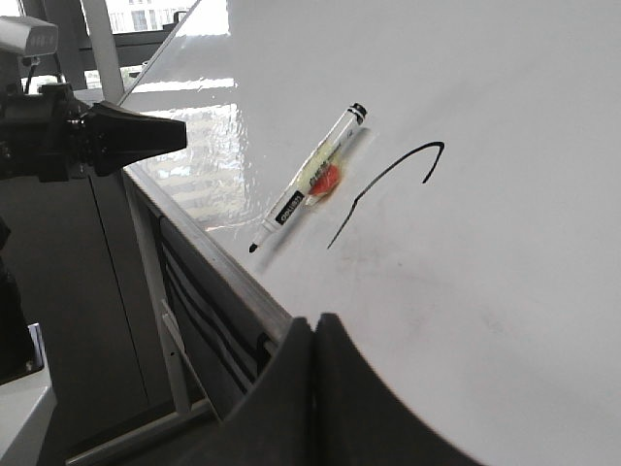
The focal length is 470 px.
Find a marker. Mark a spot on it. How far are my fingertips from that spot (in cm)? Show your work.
Where the fingertips would meet: at (317, 352), depth ≈ 11.7 cm
Marker: at (345, 128), depth ≈ 35.6 cm
Forward = object depth - fingertip depth = 35.6 - 11.7 = 23.9 cm
Right of the fingertips ≈ 2.3 cm
Down from the fingertips ≈ -10.3 cm
Total distance = sqrt(forward^2 + right^2 + down^2) = sqrt(23.9^2 + 2.3^2 + (-10.3)^2) = 26.1 cm
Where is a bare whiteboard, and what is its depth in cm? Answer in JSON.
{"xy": [471, 281], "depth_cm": 25.2}
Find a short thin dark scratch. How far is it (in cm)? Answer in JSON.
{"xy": [439, 145], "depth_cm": 31.2}
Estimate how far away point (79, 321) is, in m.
1.007
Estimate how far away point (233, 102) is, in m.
0.560
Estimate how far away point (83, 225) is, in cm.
95.2
